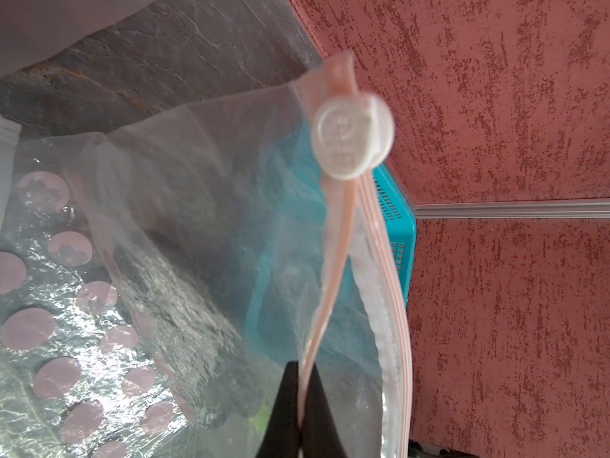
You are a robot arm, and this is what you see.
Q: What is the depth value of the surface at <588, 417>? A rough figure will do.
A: about 53cm
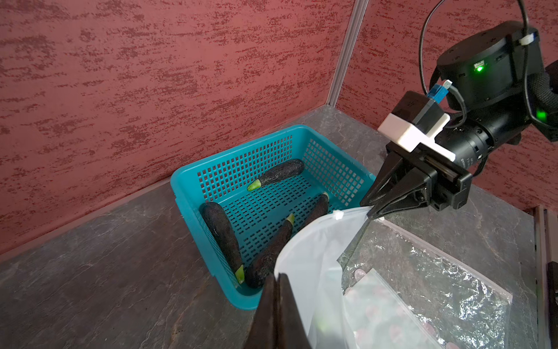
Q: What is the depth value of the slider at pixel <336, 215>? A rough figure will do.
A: about 18cm
